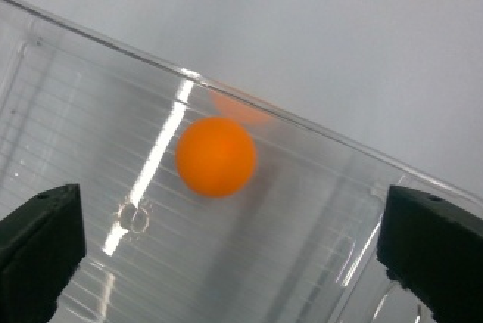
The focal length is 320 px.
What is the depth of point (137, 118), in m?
0.202
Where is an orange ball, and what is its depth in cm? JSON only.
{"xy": [215, 151], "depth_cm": 15.0}
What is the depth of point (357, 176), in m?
0.175
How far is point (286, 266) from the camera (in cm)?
18.4
